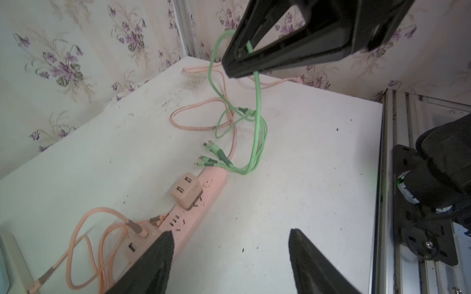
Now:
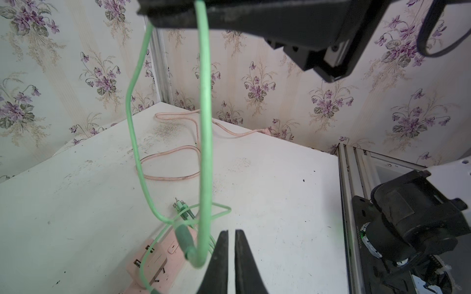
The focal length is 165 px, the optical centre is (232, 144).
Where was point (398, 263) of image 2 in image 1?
[438, 209]
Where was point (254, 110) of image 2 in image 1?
hidden
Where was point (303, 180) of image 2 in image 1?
[337, 129]
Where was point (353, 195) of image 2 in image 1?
[395, 144]
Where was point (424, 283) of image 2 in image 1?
[466, 230]
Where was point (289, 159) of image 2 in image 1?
[323, 108]
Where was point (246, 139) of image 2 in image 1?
[275, 88]
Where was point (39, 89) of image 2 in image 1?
[81, 49]
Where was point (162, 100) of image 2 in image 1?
[188, 54]
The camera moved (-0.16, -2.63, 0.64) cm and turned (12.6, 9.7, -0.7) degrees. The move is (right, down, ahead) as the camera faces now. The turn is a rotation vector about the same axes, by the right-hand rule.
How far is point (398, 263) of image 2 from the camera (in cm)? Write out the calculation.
In image 1: (438, 209)
Lens distortion: small, but non-square pixels can throw off triangulation
Depth by eye ≈ 27.5 cm
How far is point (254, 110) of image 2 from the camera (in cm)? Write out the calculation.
In image 1: hidden, so can't triangulate
Depth by eye ≈ 63.9 cm
